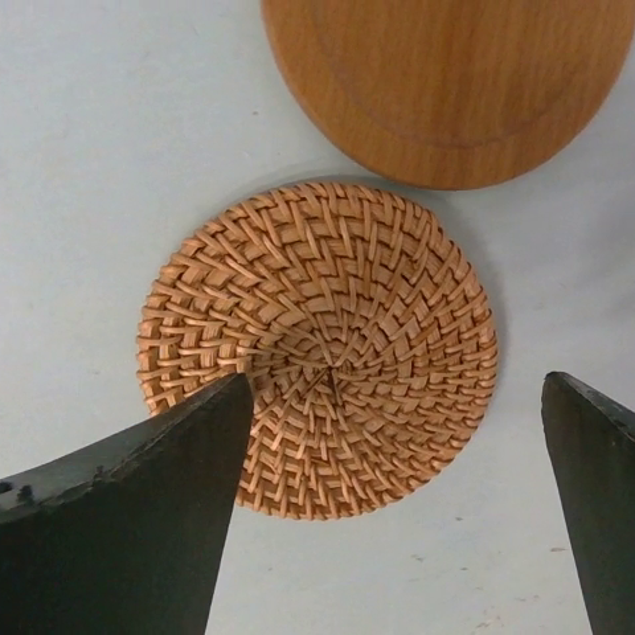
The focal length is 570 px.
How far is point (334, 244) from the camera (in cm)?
14.4
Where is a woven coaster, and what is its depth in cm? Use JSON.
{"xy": [316, 294], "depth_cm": 14.7}
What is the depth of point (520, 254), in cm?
16.1
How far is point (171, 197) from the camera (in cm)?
13.9
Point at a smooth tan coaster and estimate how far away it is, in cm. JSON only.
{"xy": [449, 89], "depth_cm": 13.8}
